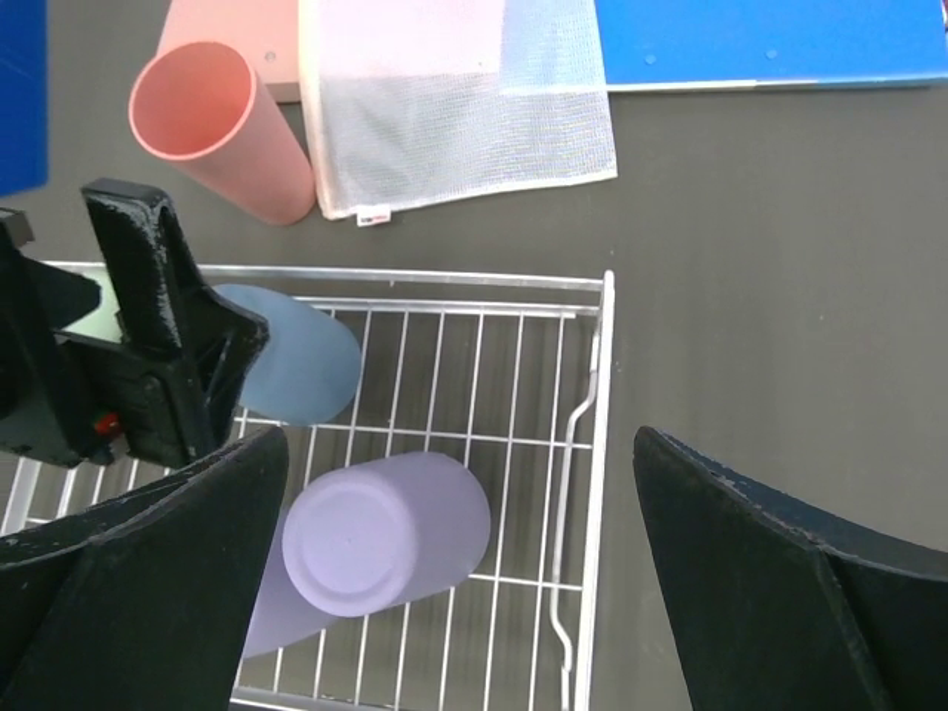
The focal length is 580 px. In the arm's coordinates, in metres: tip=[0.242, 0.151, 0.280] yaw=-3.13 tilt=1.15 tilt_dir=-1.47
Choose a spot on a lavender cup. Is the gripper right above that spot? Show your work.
Lavender cup: at (385, 533)
Where the gripper would land: (531, 490)
Gap right in the image ≈ -0.049 m
Gap up in the image ≈ -0.025 m
Image right, in the arm's axes = (cos(yaw), sin(yaw)) = (cos(-3.13), sin(-3.13)) = (-1.000, -0.012)
Image up, in the arm's axes = (-sin(yaw), cos(yaw)) = (0.012, -1.000)
Move = gap right × image right + gap up × image up = -0.049 × (-1.000, -0.012) + (-0.025) × (0.012, -1.000) = (0.049, 0.026) m
Target = tip + move = (0.242, 0.151) + (0.049, 0.026) = (0.291, 0.177) m
Length of the move = √(0.049² + 0.026²) = 0.055 m
Lined up (within 0.02 m)? 0.055 ≥ 0.02, so no
